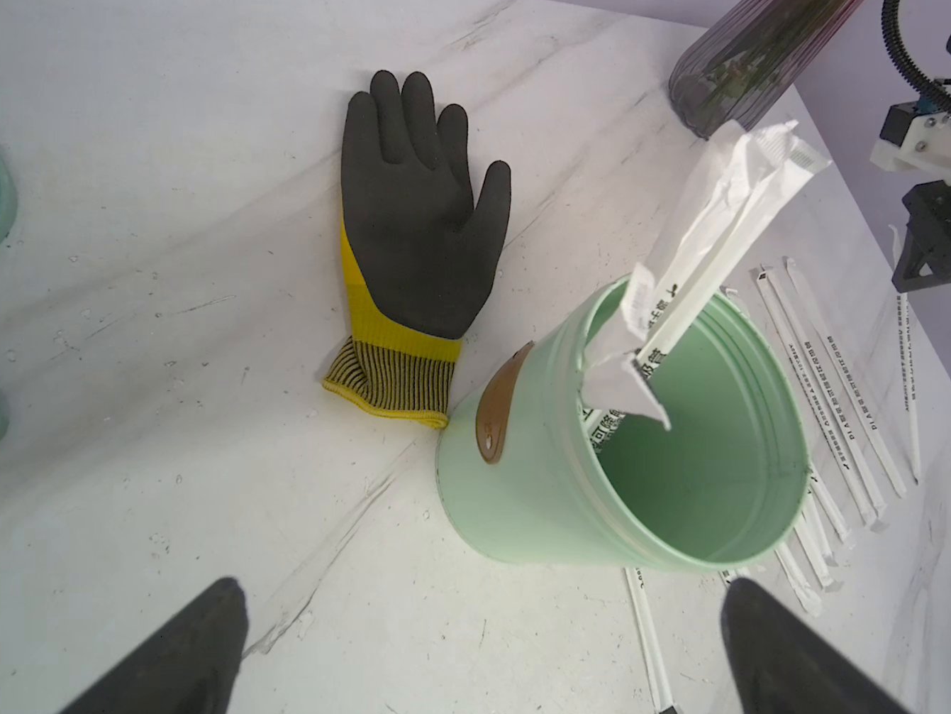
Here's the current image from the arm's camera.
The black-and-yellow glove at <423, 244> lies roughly 24.7 centimeters from the fingertips.
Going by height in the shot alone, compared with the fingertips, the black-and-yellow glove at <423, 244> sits higher.
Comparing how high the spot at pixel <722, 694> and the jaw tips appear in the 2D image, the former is lower.
